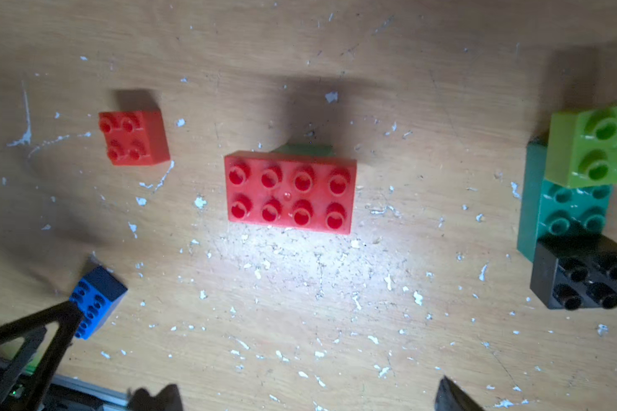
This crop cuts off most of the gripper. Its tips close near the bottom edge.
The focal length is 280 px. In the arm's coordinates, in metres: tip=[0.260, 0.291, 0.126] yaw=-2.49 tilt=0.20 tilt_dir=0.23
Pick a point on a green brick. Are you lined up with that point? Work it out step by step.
Green brick: at (605, 142)
Going straight down, the gripper lands at: (333, 247)
Gap right in the picture ≈ 0.113 m
Gap up in the picture ≈ 0.074 m
Picture right, in the arm's axes = (cos(yaw), sin(yaw)) = (cos(-2.49), sin(-2.49)) = (-0.795, -0.606)
Picture up, in the arm's axes = (-sin(yaw), cos(yaw)) = (0.606, -0.795)
Move = gap right × picture right + gap up × picture up = 0.113 × (-0.795, -0.606) + 0.074 × (0.606, -0.795) = (-0.045, -0.127) m
Target = tip + move = (0.260, 0.291) + (-0.045, -0.127) = (0.215, 0.164) m
Distance to move = √((-0.045)² + (-0.127)²) = 0.135 m
Lined up (within 0.02 m)? 0.135 ≥ 0.02, so no
